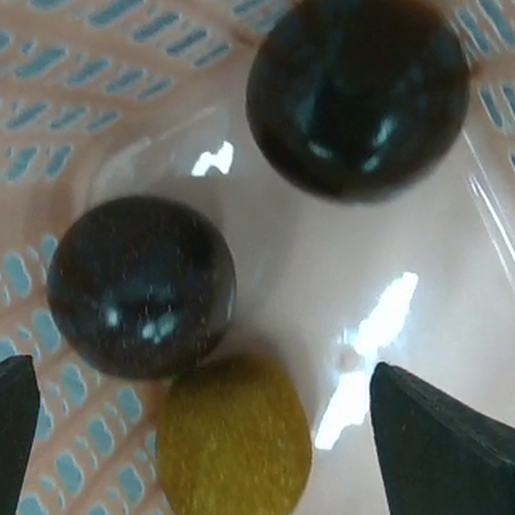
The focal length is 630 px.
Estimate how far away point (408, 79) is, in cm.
16.5
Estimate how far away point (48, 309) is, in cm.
21.7
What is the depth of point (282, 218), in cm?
23.4
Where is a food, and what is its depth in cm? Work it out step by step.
Position in the image: (234, 435)
Endpoints: (157, 447), (311, 447)
Apparent span = 311 - 157 = 154 px
Physical span: about 5.7 cm
Depth = focal length * physical span / apparent span = 630 * 5.7 / 154 = 23.3 cm
